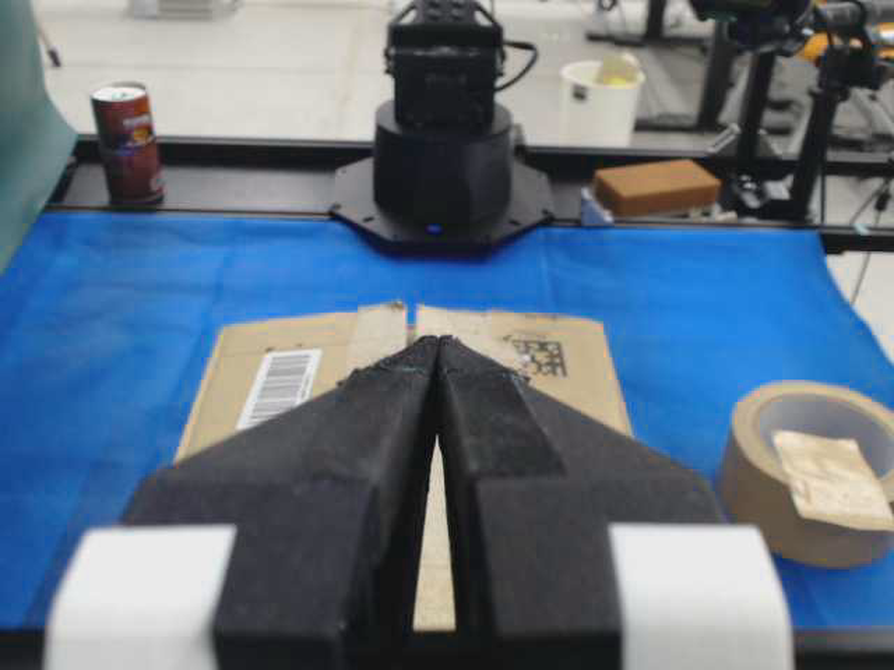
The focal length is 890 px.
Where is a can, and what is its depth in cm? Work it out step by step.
Position in the image: (127, 140)
Endpoints: (117, 83), (139, 208)
Apparent size = √((139 − 117)² + (208 − 83)²) = 127 px
Real size ≈ 12.2 cm
Distance from the camera = focal length × real size / apparent size = 890 × 12.2 / 127 = 85.5 cm
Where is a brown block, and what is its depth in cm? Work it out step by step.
Position in the image: (657, 186)
Endpoints: (597, 194), (720, 182)
Apparent size = √((720 − 597)² + (194 − 182)²) = 124 px
Real size ≈ 11.9 cm
Distance from the camera = focal length × real size / apparent size = 890 × 11.9 / 124 = 85.4 cm
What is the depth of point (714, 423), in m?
0.59
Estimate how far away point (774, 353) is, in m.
0.66
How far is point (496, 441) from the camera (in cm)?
8.9
